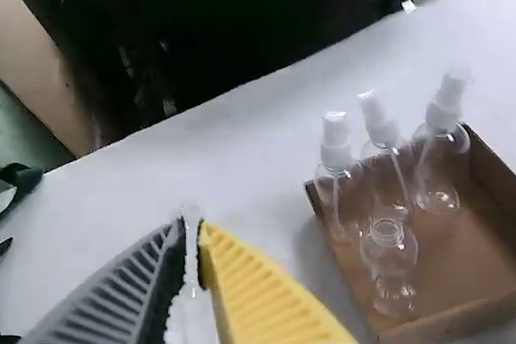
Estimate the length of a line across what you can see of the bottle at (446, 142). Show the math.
Actual size ≈ 4.3 cm
Edges: (413, 142), (469, 142)
Size in pixels = 469 − 413 = 56 px
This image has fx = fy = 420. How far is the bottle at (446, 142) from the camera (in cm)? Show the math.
Distance from the camera = focal length × actual size / size in pixels = 420 × 4.3 / 56 = 32.2 cm
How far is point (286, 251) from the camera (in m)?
0.418
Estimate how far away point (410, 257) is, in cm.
37.3
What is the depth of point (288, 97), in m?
0.568
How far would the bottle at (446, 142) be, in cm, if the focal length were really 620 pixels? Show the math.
Distance from the camera = focal length × actual size / size in pixels = 620 × 4.3 / 56 = 47.6 cm
